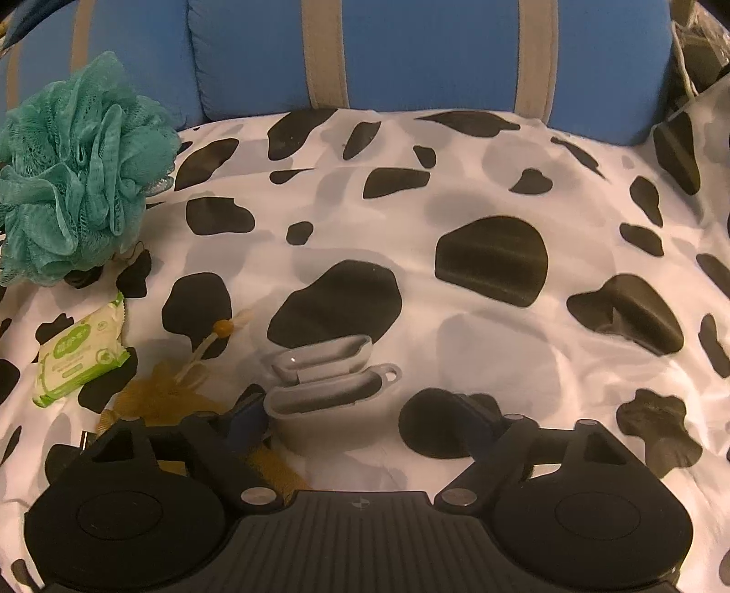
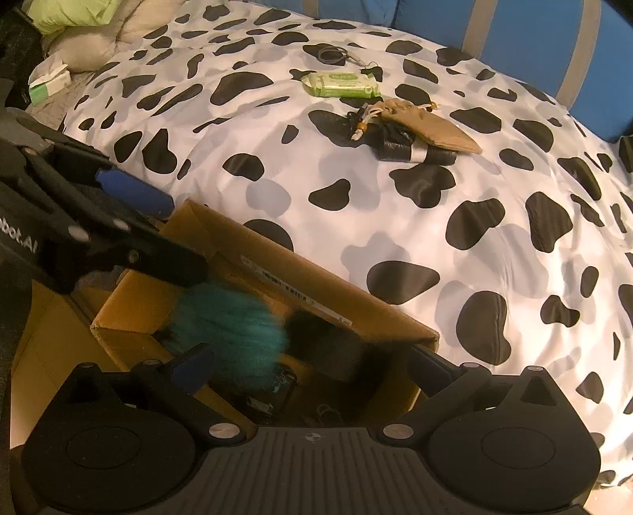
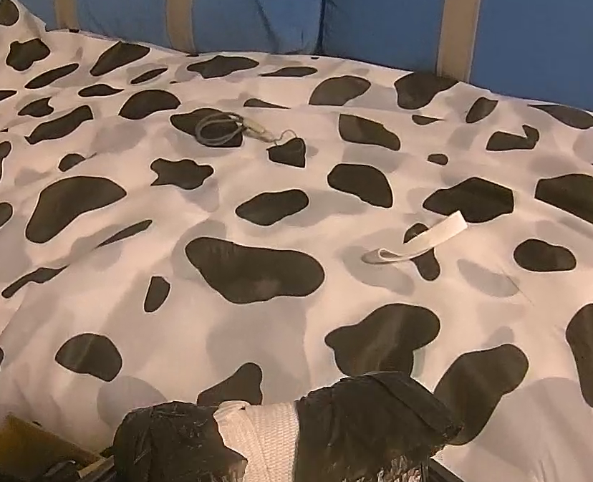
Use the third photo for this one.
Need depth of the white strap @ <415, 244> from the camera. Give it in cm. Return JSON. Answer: {"value_cm": 40.7}
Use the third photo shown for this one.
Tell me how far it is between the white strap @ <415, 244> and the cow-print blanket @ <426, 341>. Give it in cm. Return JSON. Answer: {"value_cm": 10.2}
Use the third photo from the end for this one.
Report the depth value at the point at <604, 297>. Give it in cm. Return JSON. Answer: {"value_cm": 16.6}
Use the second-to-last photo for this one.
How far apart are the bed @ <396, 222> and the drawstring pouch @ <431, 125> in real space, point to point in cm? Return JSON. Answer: {"value_cm": 12.3}
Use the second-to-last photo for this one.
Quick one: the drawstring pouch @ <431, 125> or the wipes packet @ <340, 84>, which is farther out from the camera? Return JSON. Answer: {"value": "wipes packet"}
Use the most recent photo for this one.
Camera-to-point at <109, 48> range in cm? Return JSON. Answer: {"value_cm": 78.7}
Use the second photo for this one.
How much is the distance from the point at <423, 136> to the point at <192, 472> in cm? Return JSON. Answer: {"value_cm": 30.6}
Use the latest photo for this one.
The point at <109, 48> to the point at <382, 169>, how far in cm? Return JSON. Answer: {"value_cm": 52.7}
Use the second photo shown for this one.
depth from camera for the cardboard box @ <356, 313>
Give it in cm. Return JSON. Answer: {"value_cm": 25.1}
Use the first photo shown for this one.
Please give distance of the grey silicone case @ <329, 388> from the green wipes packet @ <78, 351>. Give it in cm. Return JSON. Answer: {"value_cm": 19.3}
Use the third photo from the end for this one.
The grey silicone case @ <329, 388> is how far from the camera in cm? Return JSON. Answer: {"value_cm": 15.4}
